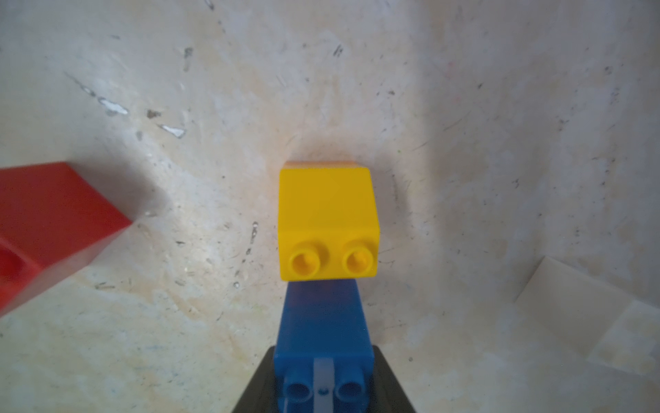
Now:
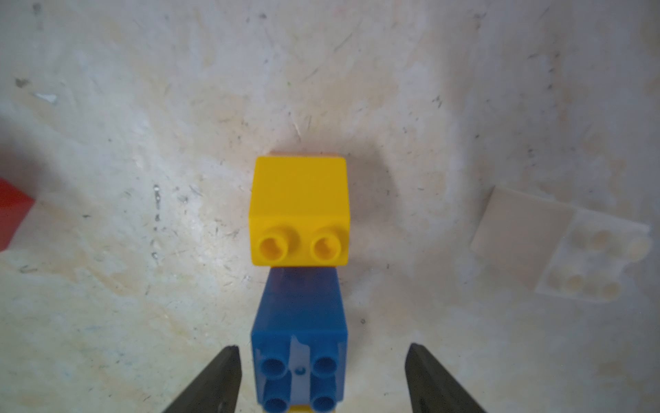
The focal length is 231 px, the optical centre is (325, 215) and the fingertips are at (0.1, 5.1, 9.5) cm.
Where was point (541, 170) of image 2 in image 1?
[582, 247]
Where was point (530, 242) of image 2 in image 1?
[584, 316]
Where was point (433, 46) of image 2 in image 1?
[523, 139]
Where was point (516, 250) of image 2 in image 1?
[569, 320]
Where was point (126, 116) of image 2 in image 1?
[245, 158]
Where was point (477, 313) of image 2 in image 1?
[506, 359]
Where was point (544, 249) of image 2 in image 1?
[599, 326]
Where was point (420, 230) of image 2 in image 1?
[477, 285]
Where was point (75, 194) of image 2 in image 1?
[174, 221]
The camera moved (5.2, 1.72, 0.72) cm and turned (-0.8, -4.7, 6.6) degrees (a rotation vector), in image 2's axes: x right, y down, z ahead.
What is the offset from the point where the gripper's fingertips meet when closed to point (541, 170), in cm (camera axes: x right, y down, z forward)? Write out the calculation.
In image 1: (582, 247)
Lens distortion: small
Without the rotation = (582, 247) rotated by (0.8, 4.7, -6.6) degrees = (631, 213)
Shift in x = 631 - 541 = 90 px
Pixels from centre = 631 - 325 = 306 px
Depth = (focal length * move right - pixels from centre * move ahead) / shift = (231 * 5.2 - 306 * 0.72) / 90 = (1201.2 - 220.32) / 90 = 980.88 / 90 = 10.9 cm
Right of the camera = (x - centre x) * depth / focal length = (541 - 325) * 10.9 / 231 = 10.2 cm
Down from the camera = (y - centre y) * depth / focal length = (170 - 215) * 10.9 / 231 = -2.1 cm
From the fingertips = (right, down, depth) - fingertips = (10.2, -2.1, 10.9) - (0.1, 5.1, 9.5) = (10.1, -7.2, 1.4) cm
Would the fingertips close on that exact spot? no
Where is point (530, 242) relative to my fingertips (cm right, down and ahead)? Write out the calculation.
In image 1: (584, 316)
Lens distortion: small
Without the rotation = (584, 316) rotated by (0.8, 4.7, -6.6) degrees = (641, 288)
Shift in x = 641 - 530 = 111 px
Pixels from centre = 641 - 325 = 316 px
Depth = (focal length * move right - pixels from centre * move ahead) / shift = (231 * 5.2 - 316 * 0.72) / 111 = (1201.2 - 227.52) / 111 = 973.68 / 111 = 8.8 cm
Right of the camera = (x - centre x) * depth / focal length = (530 - 325) * 8.8 / 231 = 7.8 cm
Down from the camera = (y - centre y) * depth / focal length = (242 - 215) * 8.8 / 231 = 1.0 cm
From the fingertips = (right, down, depth) - fingertips = (7.8, 1.0, 8.8) - (0.1, 5.1, 9.5) = (7.7, -4.1, -0.7) cm
Would the fingertips close on that exact spot? no
